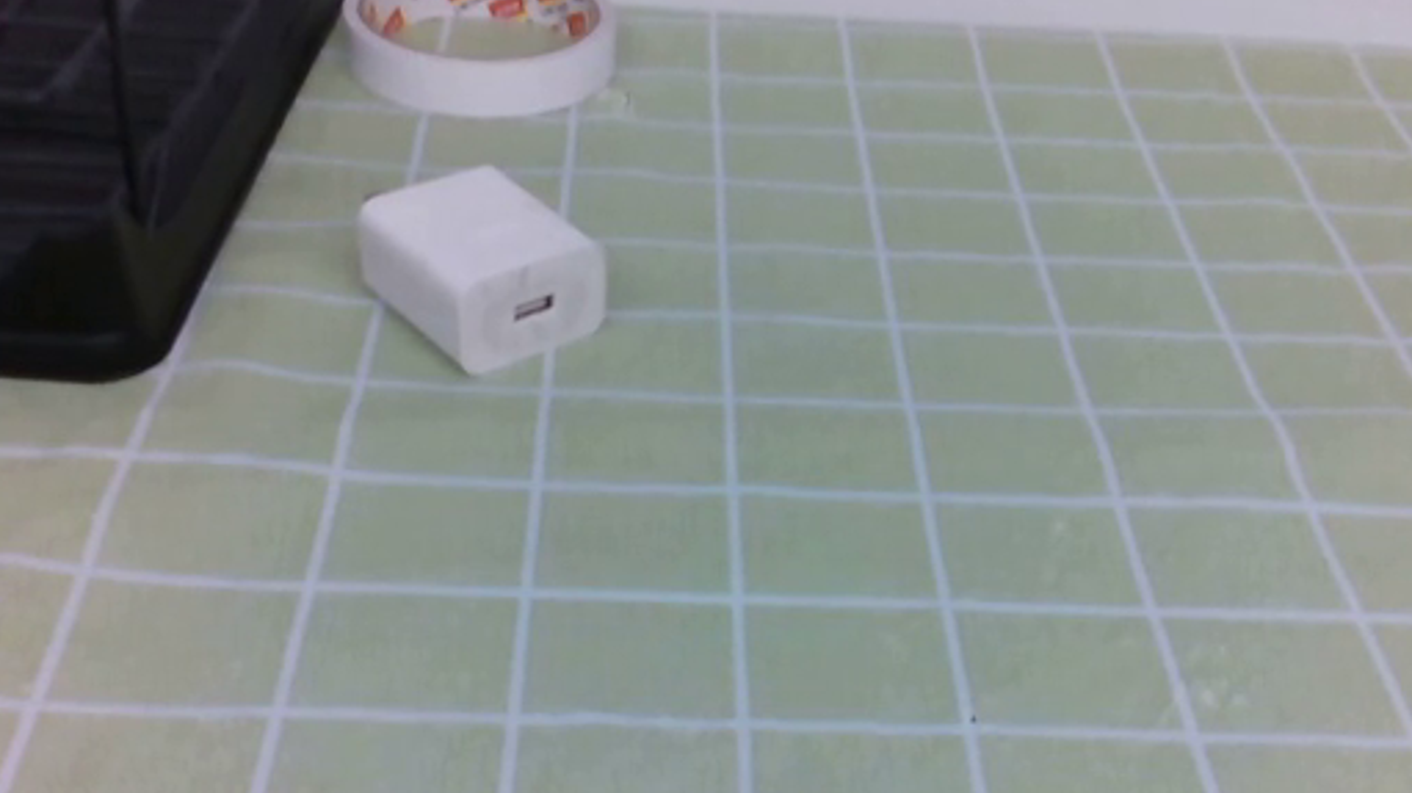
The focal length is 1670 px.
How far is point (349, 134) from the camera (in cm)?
55.4
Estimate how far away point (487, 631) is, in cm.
37.6
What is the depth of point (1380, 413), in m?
0.468
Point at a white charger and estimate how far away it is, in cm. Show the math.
Location: (465, 252)
Opposite edges: (398, 190), (570, 342)
Apparent size = √((570 - 398)² + (342 - 190)²) = 230 px
Physical size ≈ 6.3 cm
Distance = focal length · physical size / apparent size = 1670 · 6.3 / 230 = 45.7 cm
